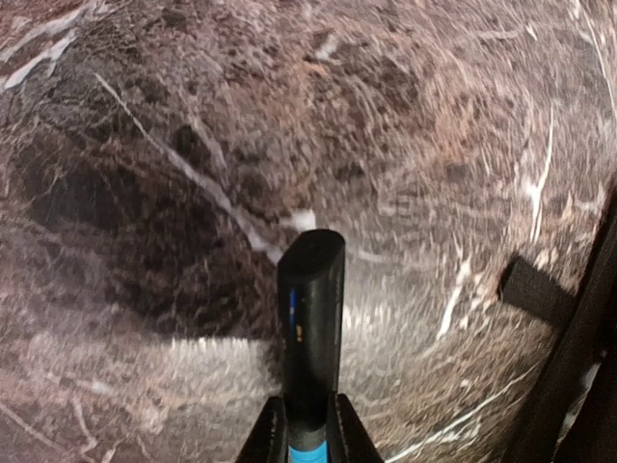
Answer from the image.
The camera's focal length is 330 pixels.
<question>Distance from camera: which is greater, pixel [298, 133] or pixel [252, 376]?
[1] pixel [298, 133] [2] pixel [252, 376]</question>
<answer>2</answer>
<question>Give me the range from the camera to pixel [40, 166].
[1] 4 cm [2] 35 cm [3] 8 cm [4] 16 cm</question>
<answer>3</answer>
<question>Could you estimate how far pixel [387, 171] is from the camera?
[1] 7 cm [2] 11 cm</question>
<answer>2</answer>
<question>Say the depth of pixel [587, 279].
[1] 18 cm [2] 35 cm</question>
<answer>1</answer>
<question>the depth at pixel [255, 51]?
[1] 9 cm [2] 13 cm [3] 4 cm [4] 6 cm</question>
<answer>1</answer>
